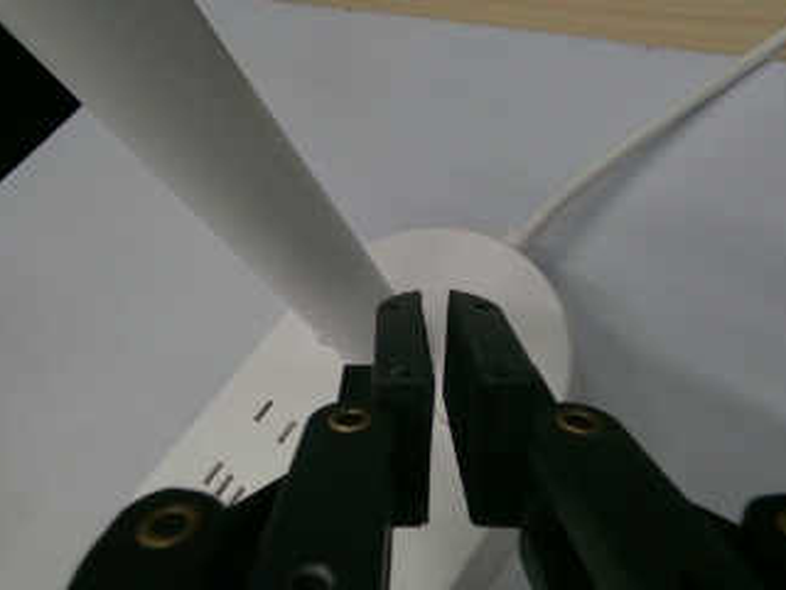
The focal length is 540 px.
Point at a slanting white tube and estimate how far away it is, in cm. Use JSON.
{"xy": [136, 55], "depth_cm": 7.2}
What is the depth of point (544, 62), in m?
0.249
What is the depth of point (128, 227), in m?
0.317
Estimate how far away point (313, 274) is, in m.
0.111
